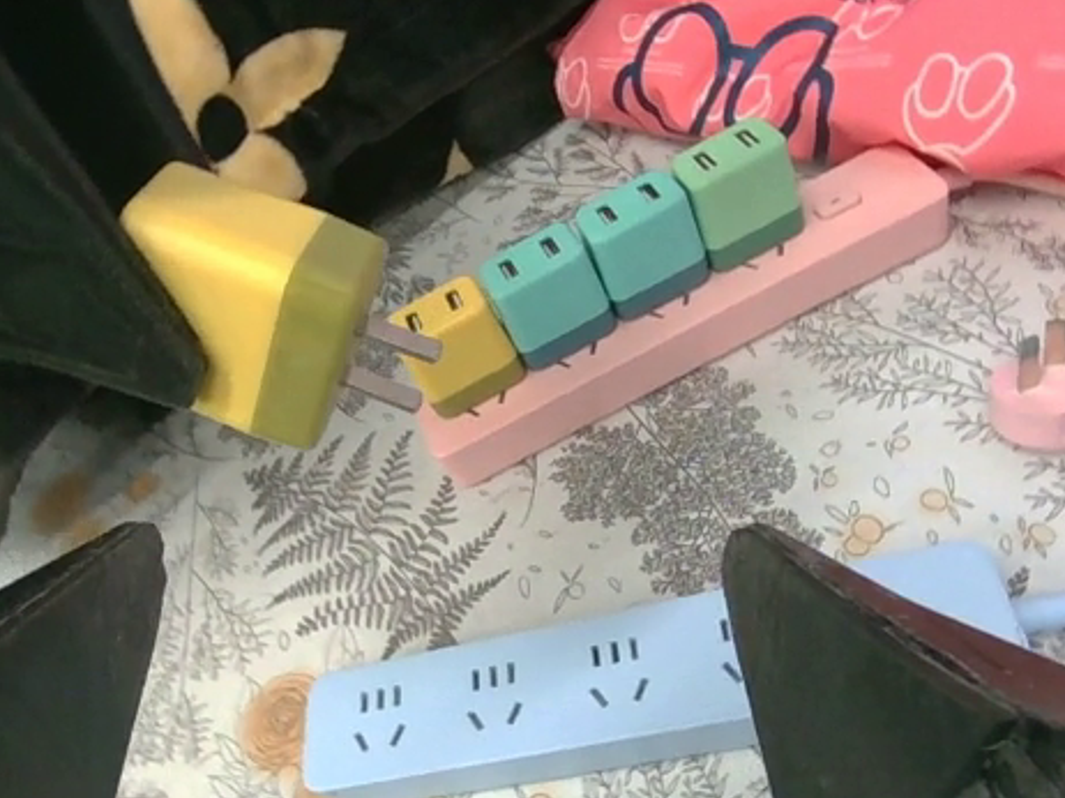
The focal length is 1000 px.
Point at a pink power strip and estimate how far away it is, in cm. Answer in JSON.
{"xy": [874, 199], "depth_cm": 39.4}
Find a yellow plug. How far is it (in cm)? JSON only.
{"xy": [270, 268], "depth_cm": 17.1}
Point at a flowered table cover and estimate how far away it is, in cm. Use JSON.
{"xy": [346, 563], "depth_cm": 42.6}
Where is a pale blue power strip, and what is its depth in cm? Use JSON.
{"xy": [612, 690], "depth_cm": 31.4}
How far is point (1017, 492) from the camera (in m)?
0.329
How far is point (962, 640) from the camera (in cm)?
9.9
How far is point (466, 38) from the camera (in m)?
0.484
